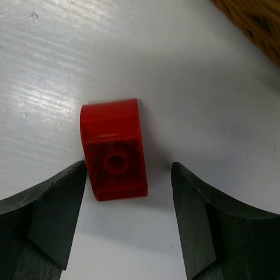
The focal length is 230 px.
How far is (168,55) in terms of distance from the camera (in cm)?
12.5

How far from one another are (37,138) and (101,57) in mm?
64

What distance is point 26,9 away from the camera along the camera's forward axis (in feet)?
0.376

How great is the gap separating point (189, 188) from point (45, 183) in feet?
0.209

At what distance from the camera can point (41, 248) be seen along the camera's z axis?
0.262 feet

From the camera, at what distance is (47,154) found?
14.5cm

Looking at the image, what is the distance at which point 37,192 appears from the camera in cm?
9.2

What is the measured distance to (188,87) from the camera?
0.132 meters

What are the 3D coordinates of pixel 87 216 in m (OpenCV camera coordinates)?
(-0.037, 0.055, 0.163)

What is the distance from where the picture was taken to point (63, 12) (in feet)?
0.380

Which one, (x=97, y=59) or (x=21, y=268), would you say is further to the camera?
(x=97, y=59)

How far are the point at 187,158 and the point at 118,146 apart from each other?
1.95 inches

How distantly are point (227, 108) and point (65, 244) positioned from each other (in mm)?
115

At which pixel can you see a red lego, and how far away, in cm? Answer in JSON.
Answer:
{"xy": [114, 149], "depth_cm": 12.4}

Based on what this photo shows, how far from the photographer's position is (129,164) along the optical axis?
0.129 metres

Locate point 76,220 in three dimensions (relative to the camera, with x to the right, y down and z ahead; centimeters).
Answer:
(-3.5, 4.4, 12.4)

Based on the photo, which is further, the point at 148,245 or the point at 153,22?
the point at 148,245

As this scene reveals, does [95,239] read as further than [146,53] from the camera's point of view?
Yes
